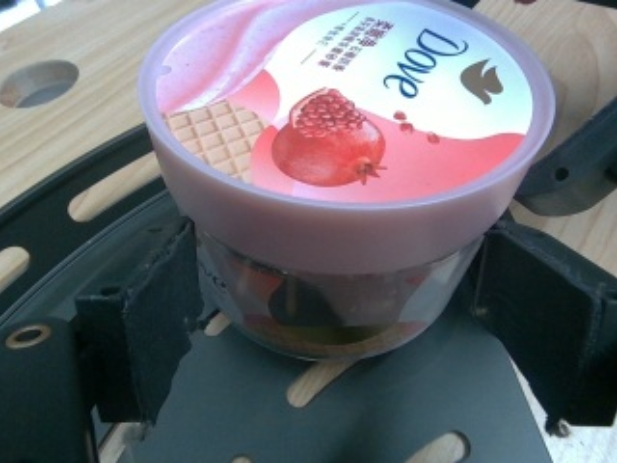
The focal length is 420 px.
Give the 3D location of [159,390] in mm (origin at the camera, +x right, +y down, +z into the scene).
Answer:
(-27, 29, 75)

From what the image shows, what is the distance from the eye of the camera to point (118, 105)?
24.0 cm

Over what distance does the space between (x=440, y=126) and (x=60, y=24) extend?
0.331 m

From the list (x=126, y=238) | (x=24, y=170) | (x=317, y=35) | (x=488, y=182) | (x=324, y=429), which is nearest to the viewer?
(x=488, y=182)

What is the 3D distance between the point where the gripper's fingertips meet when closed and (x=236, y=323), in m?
0.033

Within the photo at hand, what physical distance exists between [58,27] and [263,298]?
313 millimetres

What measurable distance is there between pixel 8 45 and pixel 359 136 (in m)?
0.323

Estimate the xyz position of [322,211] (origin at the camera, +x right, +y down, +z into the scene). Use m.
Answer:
(0.002, -0.003, 0.066)

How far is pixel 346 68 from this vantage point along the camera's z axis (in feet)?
0.287

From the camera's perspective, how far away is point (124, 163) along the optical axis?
0.168m

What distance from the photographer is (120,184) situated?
0.201 metres

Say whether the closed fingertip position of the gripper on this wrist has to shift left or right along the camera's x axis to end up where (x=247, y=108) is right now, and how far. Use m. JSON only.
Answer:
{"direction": "left", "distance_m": 0.019}

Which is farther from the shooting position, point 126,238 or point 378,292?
point 126,238

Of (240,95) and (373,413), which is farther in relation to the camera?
(373,413)

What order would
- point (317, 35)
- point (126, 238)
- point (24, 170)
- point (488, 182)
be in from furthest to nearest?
point (24, 170) → point (126, 238) → point (317, 35) → point (488, 182)

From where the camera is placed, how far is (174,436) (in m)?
0.132

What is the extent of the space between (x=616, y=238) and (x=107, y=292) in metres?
0.189

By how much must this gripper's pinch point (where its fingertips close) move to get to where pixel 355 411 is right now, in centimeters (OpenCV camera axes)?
(0.8, 5.0, 2.0)

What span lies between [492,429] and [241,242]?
0.104 metres

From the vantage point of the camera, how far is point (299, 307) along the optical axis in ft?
0.291

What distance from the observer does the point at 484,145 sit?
7.6 cm

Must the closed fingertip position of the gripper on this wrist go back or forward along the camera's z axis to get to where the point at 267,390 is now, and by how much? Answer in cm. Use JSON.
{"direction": "forward", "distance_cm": 2.5}

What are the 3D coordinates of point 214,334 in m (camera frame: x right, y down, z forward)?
(-0.034, 0.038, 0.151)

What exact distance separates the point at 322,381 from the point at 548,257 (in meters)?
0.088

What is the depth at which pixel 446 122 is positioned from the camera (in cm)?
7.9

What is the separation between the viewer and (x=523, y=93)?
0.083 m
